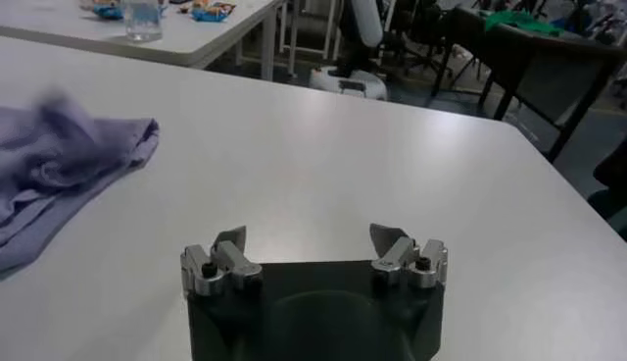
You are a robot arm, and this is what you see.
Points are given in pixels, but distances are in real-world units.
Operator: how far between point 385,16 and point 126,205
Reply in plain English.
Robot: The actual distance between point 385,16 and point 126,205 is close to 357.9 cm.
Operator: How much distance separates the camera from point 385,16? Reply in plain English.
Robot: The distance from the camera to point 385,16 is 329.2 cm.
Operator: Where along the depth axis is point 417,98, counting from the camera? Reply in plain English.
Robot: The depth of point 417,98 is 296.1 cm.
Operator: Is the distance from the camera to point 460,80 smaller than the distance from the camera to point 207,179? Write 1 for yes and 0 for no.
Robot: 0
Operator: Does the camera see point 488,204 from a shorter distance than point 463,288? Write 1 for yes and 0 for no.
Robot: 0
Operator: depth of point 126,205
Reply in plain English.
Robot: Along the camera's viewing axis, point 126,205 is 27.8 cm out.
